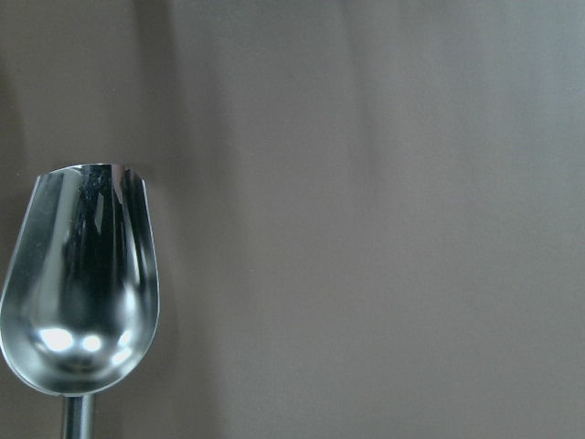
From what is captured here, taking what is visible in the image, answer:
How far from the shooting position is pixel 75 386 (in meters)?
0.258

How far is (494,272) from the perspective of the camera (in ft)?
1.011

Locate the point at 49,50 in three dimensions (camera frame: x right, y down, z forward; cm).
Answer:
(-16.8, -11.6, 29.1)

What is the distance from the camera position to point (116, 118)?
293 millimetres

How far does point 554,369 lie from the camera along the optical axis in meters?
0.312

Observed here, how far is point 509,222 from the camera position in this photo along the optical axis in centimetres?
30.8

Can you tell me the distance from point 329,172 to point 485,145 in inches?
4.55

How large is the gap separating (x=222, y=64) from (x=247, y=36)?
2.7 centimetres

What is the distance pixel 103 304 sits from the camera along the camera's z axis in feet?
0.866

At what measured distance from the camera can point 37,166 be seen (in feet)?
0.955

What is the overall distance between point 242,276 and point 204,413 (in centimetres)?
10.1

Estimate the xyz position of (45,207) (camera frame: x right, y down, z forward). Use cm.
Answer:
(-15.8, -0.7, 26.9)

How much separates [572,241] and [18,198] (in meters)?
0.397

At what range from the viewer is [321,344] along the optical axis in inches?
11.92

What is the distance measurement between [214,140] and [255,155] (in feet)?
0.101

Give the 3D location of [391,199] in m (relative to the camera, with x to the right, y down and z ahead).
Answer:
(0.071, -0.013, 0.304)

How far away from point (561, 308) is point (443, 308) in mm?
89

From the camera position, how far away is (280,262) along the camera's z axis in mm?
301
